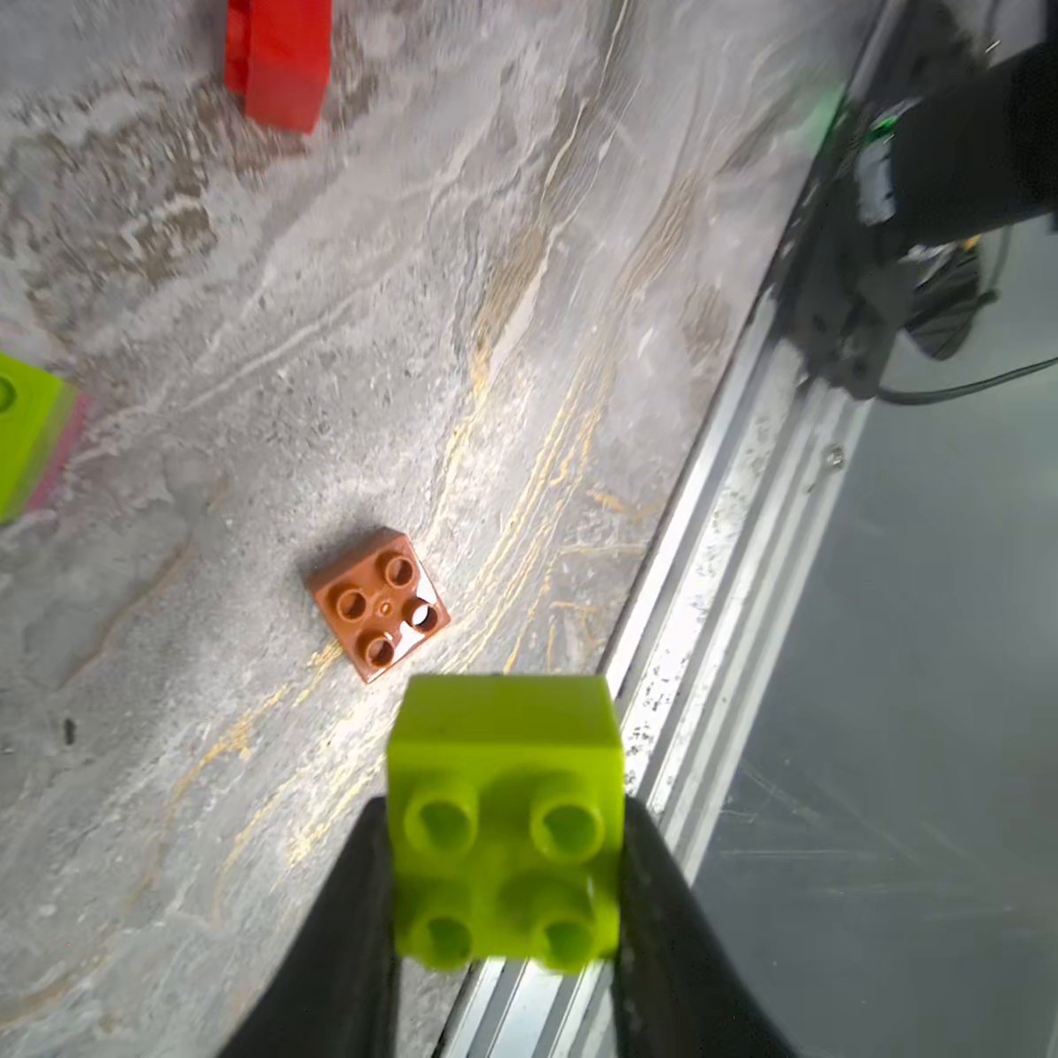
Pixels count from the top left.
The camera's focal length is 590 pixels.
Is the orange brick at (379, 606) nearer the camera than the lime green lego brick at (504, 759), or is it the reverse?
lime green lego brick
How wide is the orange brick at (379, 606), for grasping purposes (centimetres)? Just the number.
3.2
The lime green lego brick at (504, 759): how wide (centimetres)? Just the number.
2.9
